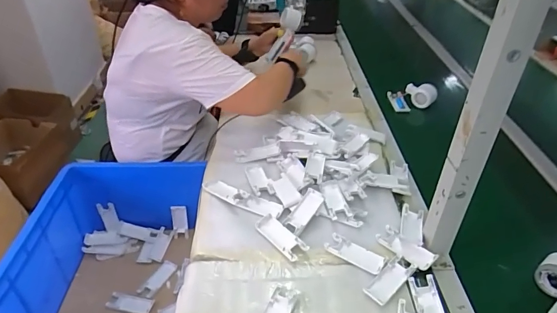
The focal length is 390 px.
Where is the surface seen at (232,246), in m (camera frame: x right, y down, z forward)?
(-0.080, 0.159, 0.693)

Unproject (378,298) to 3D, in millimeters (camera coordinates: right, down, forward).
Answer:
(156, 221, 613)

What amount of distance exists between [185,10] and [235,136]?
0.33 m

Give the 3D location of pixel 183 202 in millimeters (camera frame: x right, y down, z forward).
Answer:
(-244, 118, 1011)

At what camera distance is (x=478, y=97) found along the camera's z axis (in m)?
0.53

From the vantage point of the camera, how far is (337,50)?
1450 mm

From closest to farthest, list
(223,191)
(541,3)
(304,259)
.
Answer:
1. (541,3)
2. (304,259)
3. (223,191)

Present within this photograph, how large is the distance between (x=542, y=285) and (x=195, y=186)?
2.424ft

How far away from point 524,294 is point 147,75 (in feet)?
2.84

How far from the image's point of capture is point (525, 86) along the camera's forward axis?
1.66m

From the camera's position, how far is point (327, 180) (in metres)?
0.82

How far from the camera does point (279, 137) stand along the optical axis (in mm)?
940

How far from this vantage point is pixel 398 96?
3.751 ft

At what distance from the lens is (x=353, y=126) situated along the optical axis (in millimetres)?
1002

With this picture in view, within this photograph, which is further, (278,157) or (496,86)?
(278,157)

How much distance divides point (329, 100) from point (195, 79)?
42.3 centimetres

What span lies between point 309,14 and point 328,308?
4.011 ft

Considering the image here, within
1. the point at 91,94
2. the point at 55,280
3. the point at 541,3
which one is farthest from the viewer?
the point at 91,94

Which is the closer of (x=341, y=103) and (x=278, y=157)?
(x=278, y=157)

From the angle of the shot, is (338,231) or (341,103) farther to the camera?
(341,103)

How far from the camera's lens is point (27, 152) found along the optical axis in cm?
185.2

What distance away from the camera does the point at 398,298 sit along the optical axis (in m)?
0.61

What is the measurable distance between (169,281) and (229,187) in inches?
12.67
